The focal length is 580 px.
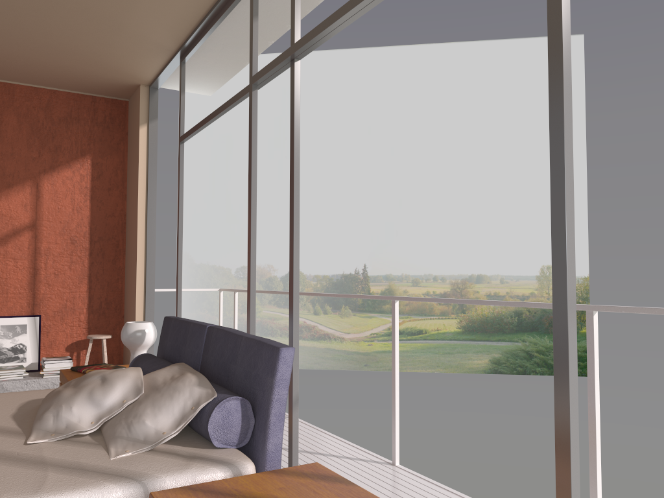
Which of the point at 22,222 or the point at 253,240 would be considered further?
the point at 22,222

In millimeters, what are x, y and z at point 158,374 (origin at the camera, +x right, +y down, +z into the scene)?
(-753, 545, 2497)

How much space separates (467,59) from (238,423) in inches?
877

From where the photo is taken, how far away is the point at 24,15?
4.31 metres

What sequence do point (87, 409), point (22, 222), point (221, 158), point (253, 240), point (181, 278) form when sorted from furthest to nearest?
point (221, 158), point (22, 222), point (181, 278), point (253, 240), point (87, 409)

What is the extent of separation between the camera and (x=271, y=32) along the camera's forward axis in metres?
4.60

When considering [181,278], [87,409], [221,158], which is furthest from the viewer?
[221,158]

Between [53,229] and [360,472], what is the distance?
13.9 ft

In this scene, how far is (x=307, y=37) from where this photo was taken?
9.48ft

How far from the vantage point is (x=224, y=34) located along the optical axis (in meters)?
4.65

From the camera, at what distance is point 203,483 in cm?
175

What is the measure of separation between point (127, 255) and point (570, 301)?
5.40 m

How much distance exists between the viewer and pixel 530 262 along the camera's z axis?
21393 mm

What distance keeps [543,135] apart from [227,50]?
1895 centimetres

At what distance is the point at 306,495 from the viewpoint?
1.65 meters

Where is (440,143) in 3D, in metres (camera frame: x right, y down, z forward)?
(4.18, -4.06, 22.15)

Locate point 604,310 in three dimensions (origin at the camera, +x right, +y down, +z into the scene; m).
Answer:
(1.08, 0.25, 2.28)

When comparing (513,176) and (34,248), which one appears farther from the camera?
(513,176)

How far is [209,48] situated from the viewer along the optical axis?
4940 mm

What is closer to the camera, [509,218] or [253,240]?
[253,240]

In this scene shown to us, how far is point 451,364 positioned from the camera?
2166 centimetres

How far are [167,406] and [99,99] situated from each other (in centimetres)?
493

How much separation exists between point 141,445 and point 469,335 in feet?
67.5
